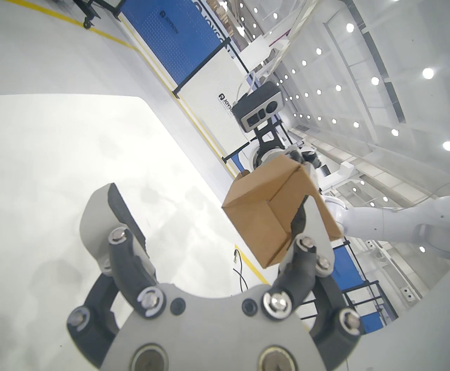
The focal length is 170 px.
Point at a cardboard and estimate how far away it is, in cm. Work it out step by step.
Position in the image: (263, 200)
Endpoints: (239, 233), (317, 190)
Span in pixels = √((317 - 239)² + (233 - 190)²) = 89 px
Actual span ≈ 8.1 cm
Depth = focal length × actual span / span in pixels = 170 × 8.1 / 89 = 15.5 cm
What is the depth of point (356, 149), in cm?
523.5
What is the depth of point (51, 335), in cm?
14.9
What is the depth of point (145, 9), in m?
2.375
